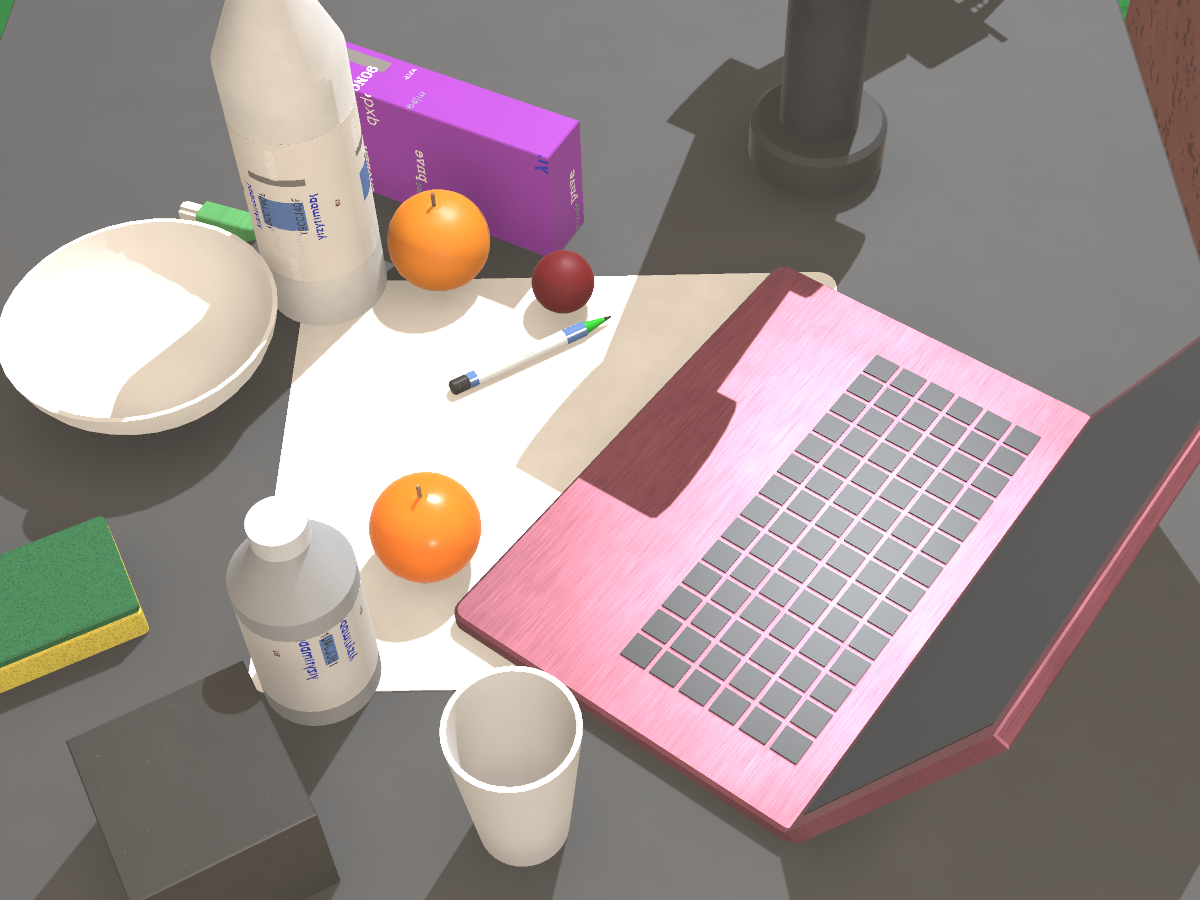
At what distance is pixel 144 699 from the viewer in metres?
0.883

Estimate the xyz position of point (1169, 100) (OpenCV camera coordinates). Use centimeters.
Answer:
(47.8, -29.3, 138.3)

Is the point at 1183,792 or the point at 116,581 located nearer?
the point at 1183,792

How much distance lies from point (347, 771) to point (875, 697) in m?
0.277

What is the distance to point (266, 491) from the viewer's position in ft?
3.177

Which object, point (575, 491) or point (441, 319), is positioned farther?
point (441, 319)

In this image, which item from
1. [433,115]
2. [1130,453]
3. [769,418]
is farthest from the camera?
[433,115]

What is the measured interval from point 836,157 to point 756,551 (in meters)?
0.309

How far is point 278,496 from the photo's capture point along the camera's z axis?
789 millimetres

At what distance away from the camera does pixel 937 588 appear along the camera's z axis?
0.899 metres

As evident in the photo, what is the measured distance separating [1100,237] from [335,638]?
581 mm

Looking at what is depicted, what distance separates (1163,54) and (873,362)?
57.7cm

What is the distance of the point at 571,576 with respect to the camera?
91.0cm

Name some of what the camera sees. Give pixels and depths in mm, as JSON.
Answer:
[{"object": "bowl", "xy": [139, 326], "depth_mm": 1048}, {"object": "laptop", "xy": [836, 556], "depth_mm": 913}]

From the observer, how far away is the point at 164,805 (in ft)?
2.499

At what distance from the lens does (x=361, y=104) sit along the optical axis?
1.065 meters

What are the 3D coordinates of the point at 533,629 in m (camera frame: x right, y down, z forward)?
(-0.036, 0.097, 0.889)

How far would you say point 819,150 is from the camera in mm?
1091
